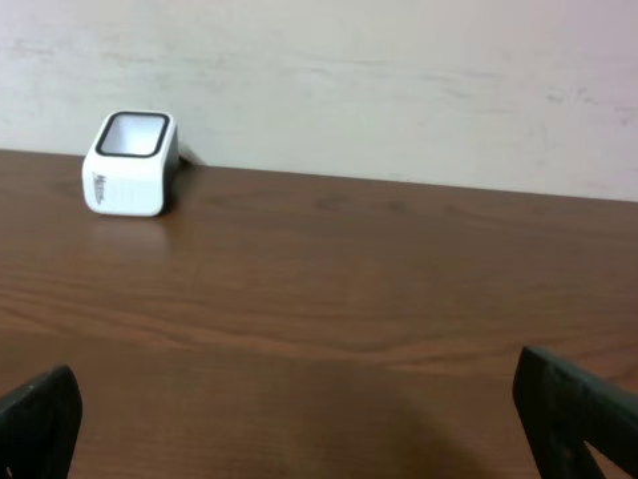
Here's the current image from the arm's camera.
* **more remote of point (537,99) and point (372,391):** point (537,99)
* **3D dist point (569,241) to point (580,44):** 23.5 cm
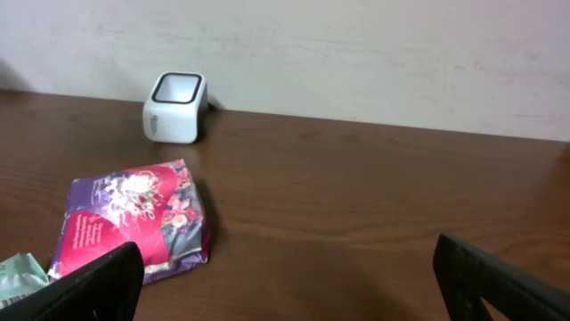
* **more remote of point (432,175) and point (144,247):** point (432,175)
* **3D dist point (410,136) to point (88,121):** 61.4 cm
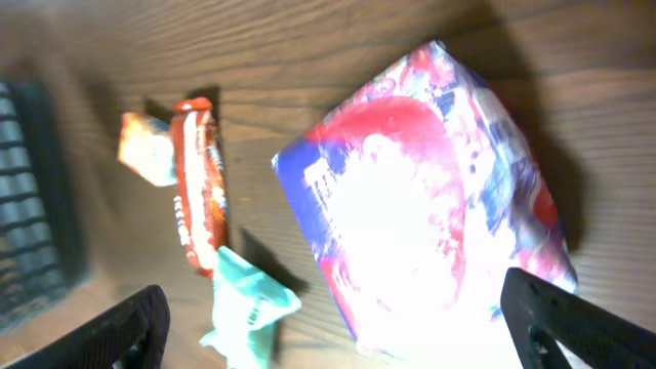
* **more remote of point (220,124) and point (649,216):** point (220,124)
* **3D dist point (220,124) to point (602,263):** 28.5 cm
